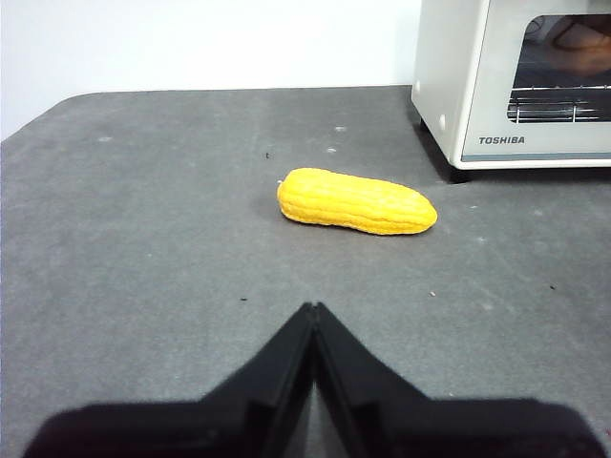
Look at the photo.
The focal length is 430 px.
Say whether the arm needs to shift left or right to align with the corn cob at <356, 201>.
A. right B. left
A
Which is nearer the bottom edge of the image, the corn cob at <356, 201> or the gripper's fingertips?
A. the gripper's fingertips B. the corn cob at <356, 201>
A
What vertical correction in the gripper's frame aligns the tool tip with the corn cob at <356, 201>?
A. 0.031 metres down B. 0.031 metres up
A
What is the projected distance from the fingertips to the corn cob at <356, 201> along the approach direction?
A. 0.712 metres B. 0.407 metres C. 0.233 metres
C
